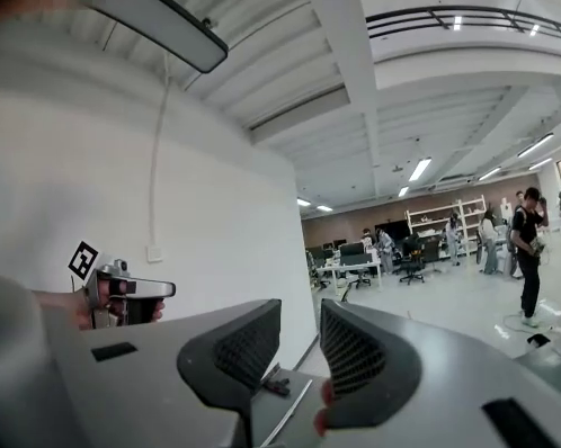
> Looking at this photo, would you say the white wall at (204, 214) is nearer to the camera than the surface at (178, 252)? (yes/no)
No.
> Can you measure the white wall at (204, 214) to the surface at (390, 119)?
Somewhere around 7.8 feet.
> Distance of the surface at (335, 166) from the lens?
Estimated at 10.0 feet.
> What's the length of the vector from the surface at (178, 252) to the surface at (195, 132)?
Just about 3.0 feet.
